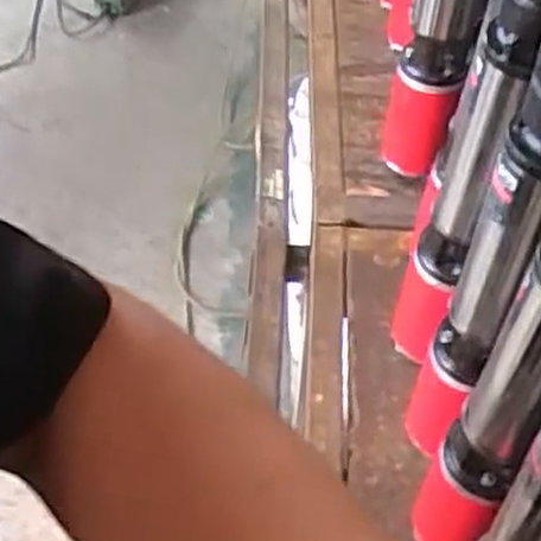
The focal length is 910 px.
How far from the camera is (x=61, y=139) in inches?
87.76

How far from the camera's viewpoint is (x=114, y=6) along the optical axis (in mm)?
2416

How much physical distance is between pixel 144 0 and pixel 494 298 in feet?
6.506

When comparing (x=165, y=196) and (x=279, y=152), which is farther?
(x=165, y=196)

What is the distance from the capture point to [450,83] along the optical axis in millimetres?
952

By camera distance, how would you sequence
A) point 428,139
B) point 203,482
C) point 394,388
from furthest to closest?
point 428,139, point 394,388, point 203,482

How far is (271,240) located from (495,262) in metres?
0.398

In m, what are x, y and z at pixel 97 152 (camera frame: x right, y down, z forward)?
(-0.414, -0.283, 2.201)

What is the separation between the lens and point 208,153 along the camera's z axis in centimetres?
213.8

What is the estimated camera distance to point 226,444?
376 millimetres

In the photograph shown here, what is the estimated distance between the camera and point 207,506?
37.5cm

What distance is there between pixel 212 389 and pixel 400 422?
0.512m

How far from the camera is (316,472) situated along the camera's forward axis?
36.1cm

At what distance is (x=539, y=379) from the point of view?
56.5 cm

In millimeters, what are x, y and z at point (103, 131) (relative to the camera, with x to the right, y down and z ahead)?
(-401, -335, 2209)

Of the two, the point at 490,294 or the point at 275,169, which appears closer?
the point at 490,294

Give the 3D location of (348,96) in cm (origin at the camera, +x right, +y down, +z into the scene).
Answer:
(9.9, -22.2, 116.0)

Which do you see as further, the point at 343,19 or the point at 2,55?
the point at 2,55

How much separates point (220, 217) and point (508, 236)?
1.425 metres

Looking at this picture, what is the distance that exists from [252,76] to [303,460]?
197.3 centimetres

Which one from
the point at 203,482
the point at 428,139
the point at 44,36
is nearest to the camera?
the point at 203,482

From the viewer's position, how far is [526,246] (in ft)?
2.044

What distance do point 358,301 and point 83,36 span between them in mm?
1675
